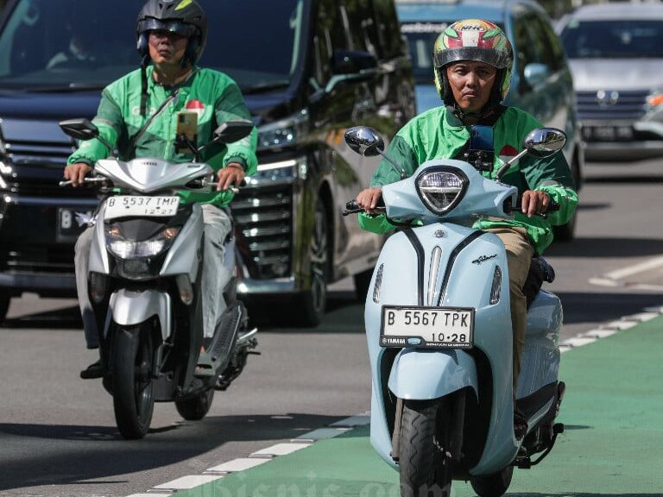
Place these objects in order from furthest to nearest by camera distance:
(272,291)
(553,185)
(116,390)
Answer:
(272,291) → (116,390) → (553,185)

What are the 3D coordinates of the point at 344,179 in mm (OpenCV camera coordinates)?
(85, -436, 23631)

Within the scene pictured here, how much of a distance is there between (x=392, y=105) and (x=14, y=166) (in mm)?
4881

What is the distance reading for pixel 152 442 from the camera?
1500 cm

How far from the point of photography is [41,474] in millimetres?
13410

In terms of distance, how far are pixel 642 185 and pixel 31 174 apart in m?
27.6

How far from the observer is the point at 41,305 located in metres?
25.7

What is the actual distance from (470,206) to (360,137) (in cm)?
66

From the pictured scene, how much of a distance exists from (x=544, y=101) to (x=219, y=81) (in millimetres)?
17527

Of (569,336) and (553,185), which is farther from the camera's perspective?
(569,336)

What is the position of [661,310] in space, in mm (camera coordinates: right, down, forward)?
(2215, 414, 24944)

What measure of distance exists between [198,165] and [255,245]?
6.69 meters

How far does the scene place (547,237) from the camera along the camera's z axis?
471 inches

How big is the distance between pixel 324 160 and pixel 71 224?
190cm

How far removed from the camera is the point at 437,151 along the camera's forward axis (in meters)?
12.2

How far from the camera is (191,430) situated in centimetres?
1579

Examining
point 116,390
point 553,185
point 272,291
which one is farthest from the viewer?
point 272,291

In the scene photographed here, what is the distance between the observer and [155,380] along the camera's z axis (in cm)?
1496

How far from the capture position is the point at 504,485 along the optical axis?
40.5 feet

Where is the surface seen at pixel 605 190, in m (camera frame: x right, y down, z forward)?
(3.49, -0.74, 47.33)

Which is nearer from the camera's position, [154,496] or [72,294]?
[154,496]

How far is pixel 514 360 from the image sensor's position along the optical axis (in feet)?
37.3

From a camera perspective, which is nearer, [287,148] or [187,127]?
[187,127]
